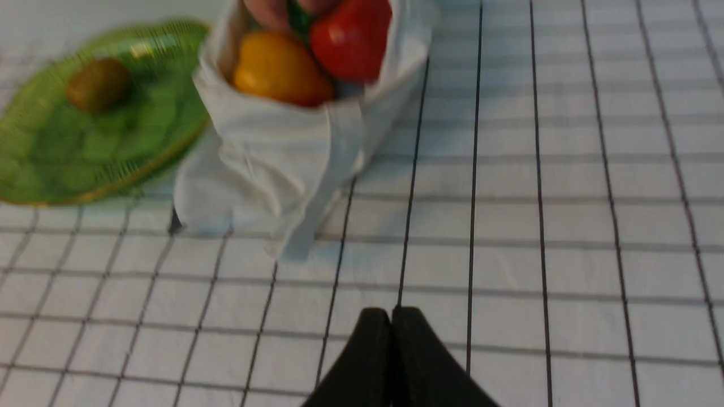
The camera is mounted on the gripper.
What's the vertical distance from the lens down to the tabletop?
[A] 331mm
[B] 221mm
[A] 331mm
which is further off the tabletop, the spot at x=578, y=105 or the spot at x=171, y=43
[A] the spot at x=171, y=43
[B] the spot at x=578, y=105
[A] the spot at x=171, y=43
